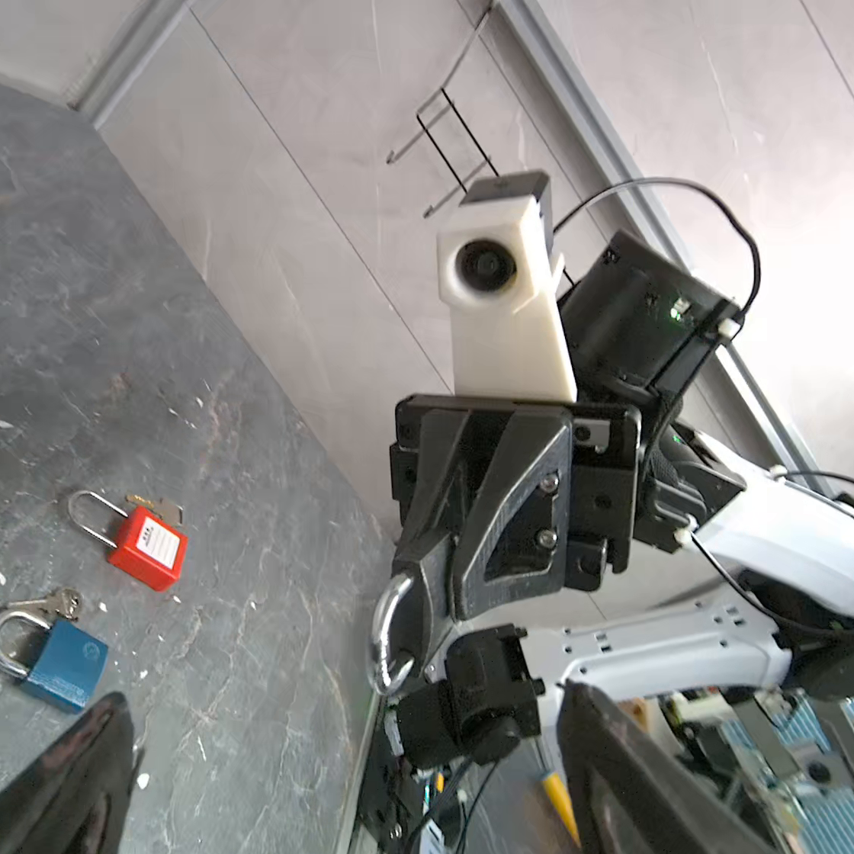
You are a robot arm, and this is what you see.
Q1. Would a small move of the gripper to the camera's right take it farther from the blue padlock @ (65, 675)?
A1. Yes.

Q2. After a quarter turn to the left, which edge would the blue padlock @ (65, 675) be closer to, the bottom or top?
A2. Bottom.

